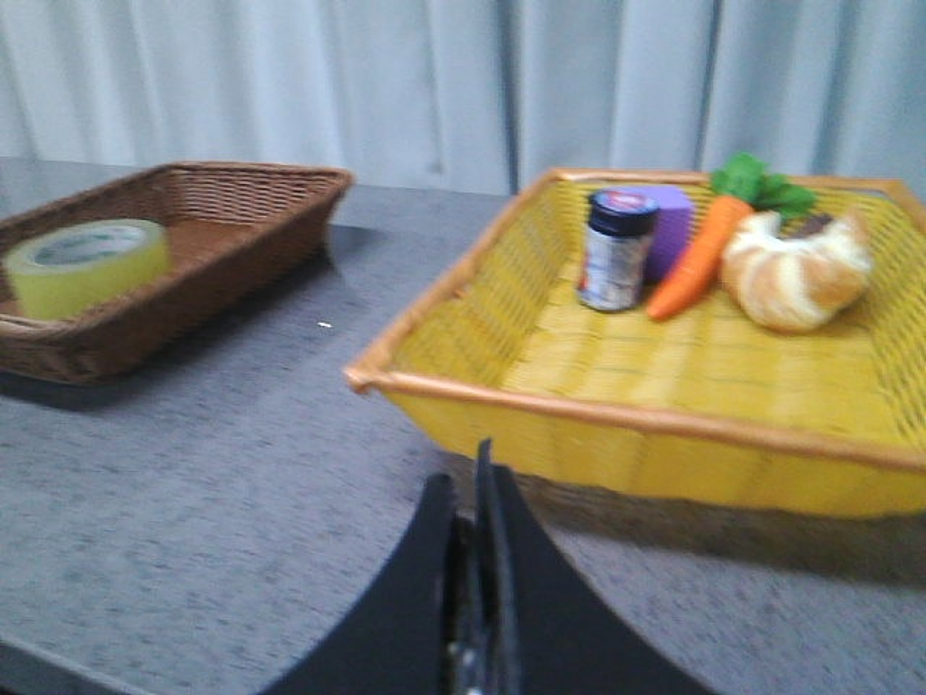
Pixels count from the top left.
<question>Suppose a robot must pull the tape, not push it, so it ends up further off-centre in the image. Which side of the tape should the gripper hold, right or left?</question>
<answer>Left</answer>
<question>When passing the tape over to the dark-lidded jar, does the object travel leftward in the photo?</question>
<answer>No</answer>
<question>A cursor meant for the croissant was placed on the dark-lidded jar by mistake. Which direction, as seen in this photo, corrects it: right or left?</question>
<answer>Right</answer>
